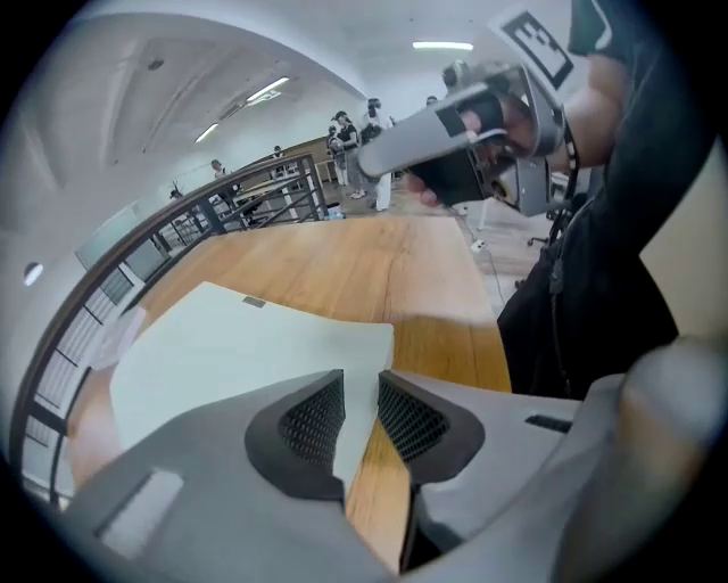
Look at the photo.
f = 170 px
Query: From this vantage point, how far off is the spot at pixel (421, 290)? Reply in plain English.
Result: 9.5 inches from the camera.
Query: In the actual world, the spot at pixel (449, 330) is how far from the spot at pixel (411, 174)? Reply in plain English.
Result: Best guess: 6.9 inches.
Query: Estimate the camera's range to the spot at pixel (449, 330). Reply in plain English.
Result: Around 7.5 inches.
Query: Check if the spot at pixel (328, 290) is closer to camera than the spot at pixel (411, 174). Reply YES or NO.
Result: NO
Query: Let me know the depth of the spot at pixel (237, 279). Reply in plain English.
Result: The camera is 12.9 inches from the spot at pixel (237, 279).
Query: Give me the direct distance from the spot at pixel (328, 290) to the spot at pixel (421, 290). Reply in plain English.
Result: It's about 5.6 inches.
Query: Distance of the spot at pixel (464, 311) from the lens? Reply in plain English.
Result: Maybe 8.0 inches.
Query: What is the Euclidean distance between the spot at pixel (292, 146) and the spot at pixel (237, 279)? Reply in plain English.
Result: The distance is about 241.0 inches.
